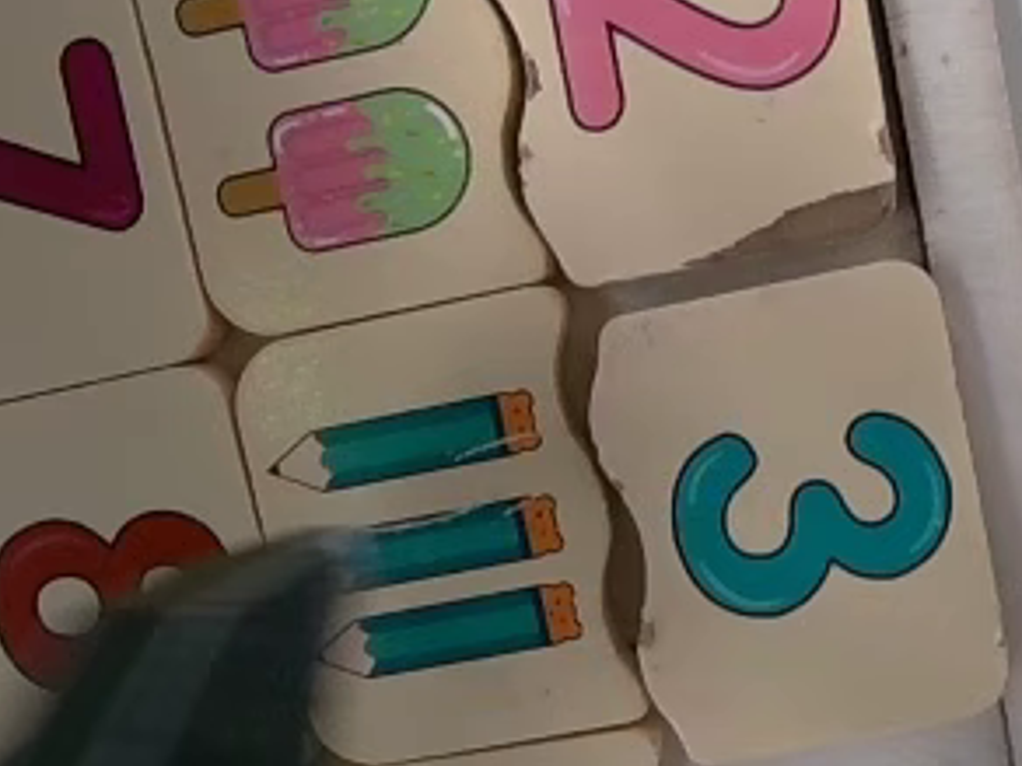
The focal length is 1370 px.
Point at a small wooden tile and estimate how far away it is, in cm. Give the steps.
Pixel: (414, 431)
Opposite edges: (390, 318), (484, 745)
Size in the image = √((484 − 390)² + (745 − 318)²) = 437 px
Real size ≈ 3.5 cm
Distance from the camera = focal length × real size ÷ size in the image = 1370 × 3.5 ÷ 437 = 11.0 cm
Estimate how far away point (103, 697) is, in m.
0.075
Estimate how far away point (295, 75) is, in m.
0.103
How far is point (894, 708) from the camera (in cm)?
10.6
